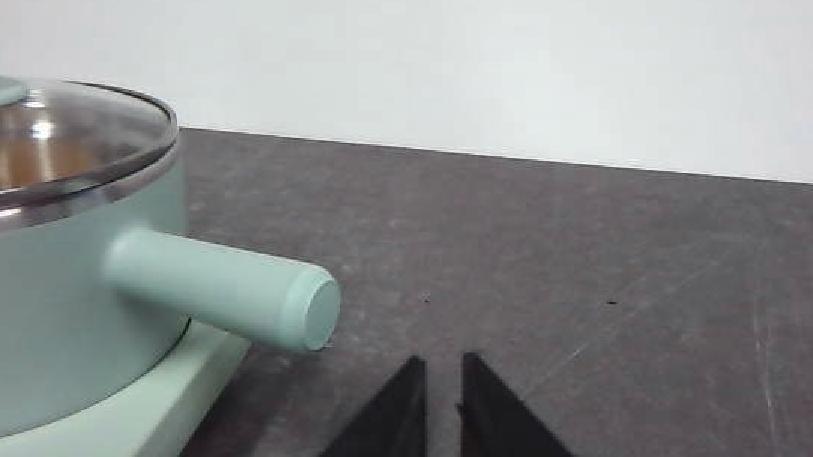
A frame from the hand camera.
Could you tell me whether the pot handle would fit into a gap 7cm wide? (Y/N) -> Y
How long do you think the pot handle is? In cm, please. Digits only. -> 8.7
